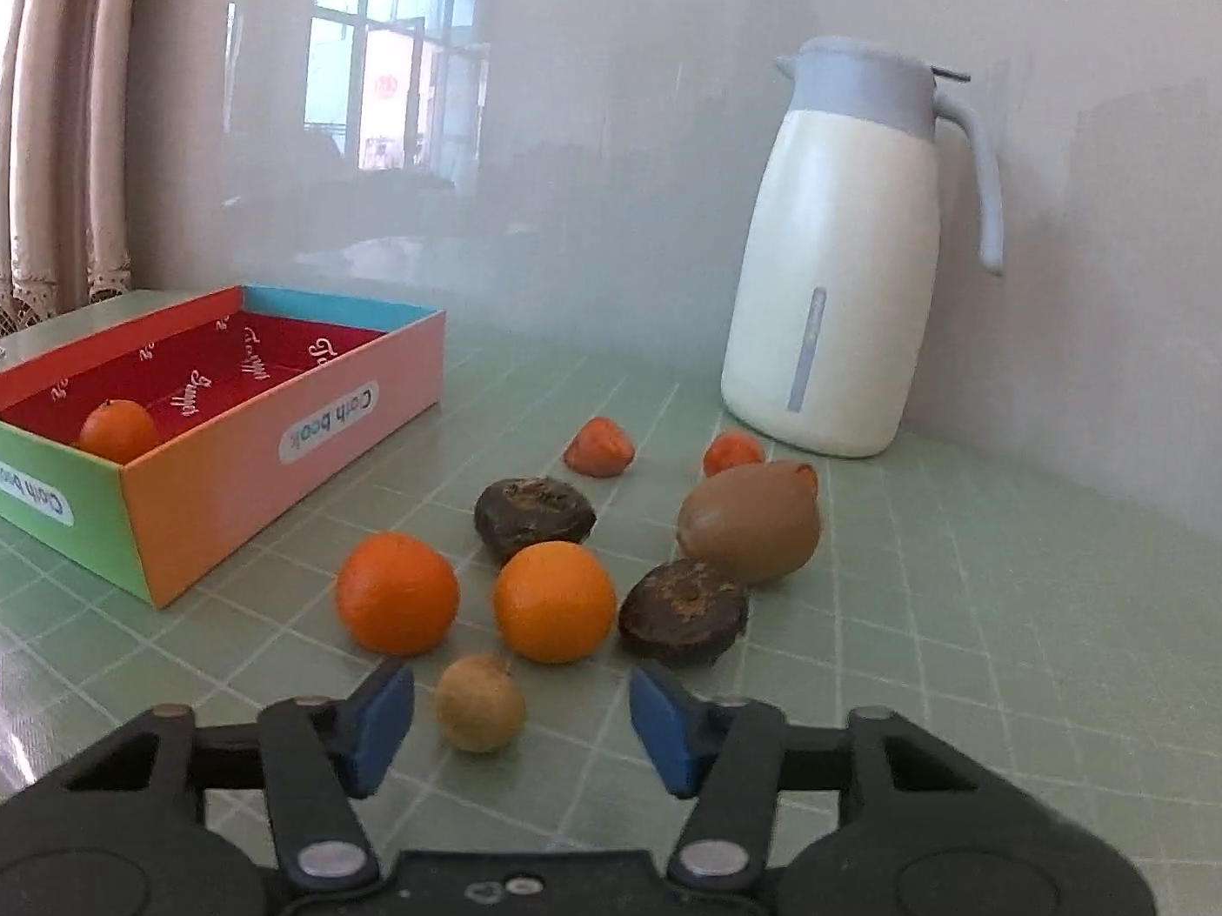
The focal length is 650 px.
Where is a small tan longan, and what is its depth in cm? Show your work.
Position in the image: (480, 705)
Edge pixels: (471, 655), (488, 754)
Span in the image = sqrt((488 - 471)^2 + (754 - 655)^2) = 100 px
Real span: about 2.7 cm
Depth = focal length * real span / span in the image = 650 * 2.7 / 100 = 17.6 cm
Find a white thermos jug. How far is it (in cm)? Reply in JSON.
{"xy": [845, 277], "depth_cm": 31.8}
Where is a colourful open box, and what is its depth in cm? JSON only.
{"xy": [332, 398], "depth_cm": 27.4}
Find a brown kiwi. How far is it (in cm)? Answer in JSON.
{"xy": [750, 524], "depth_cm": 23.1}
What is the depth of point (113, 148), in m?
0.564
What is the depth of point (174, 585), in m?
0.208
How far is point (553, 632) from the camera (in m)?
0.190
